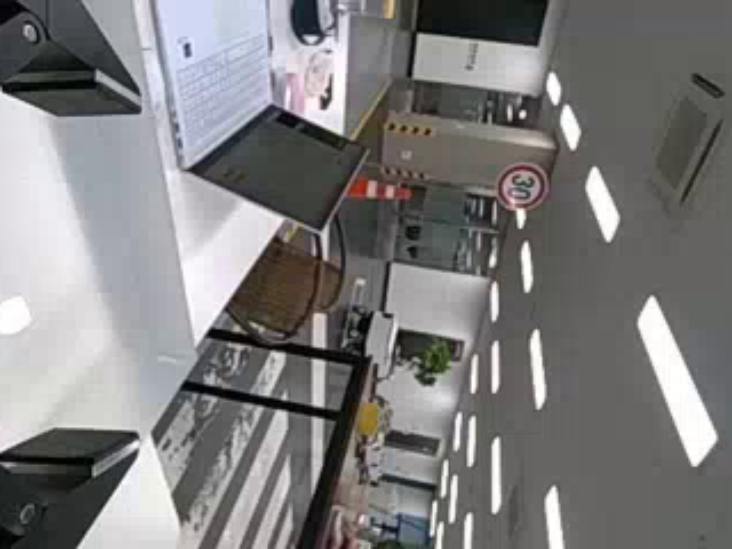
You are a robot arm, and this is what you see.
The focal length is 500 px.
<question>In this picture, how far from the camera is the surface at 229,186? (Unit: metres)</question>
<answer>~0.748 m</answer>
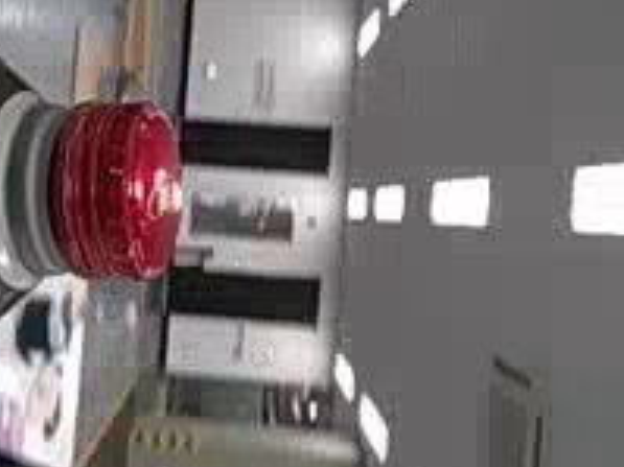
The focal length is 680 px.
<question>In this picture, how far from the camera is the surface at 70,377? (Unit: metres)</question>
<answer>~1.683 m</answer>
